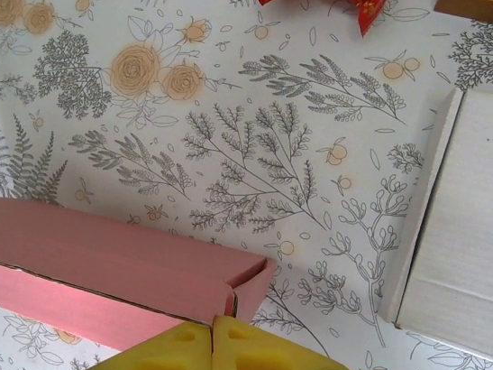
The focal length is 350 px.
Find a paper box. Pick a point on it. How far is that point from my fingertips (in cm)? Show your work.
Where the fingertips would meet: at (211, 335), depth ≈ 9.3 cm
Paper box: at (437, 291), depth ≈ 17.7 cm
Ahead = object depth − fingertip depth = 17.7 − 9.3 = 8.4 cm
Right of the fingertips ≈ 11.6 cm
Down from the fingertips ≈ 1.0 cm
Straight-line distance = √(ahead² + right² + down²) = √(8.4² + 11.6² + 1.0²) = 14.4 cm
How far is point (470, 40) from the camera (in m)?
0.21
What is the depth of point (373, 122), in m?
0.22
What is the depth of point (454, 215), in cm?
17.7
